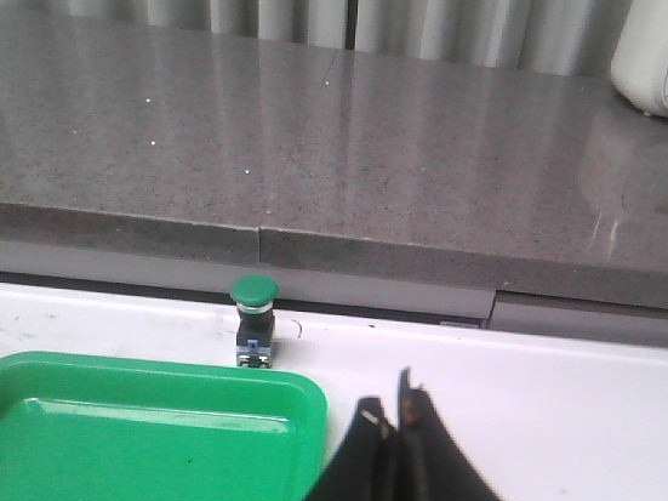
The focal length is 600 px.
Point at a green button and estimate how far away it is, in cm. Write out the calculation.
Position in the image: (251, 290)
Opposite edges: (230, 291), (277, 291)
Span in the image = 277 - 230 = 47 px
Real span ≈ 3.6 cm
Depth = focal length · real span / span in the image = 600 · 3.6 / 47 = 46.0 cm
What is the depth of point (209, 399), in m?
0.466
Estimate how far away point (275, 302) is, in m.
0.598
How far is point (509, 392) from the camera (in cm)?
52.2
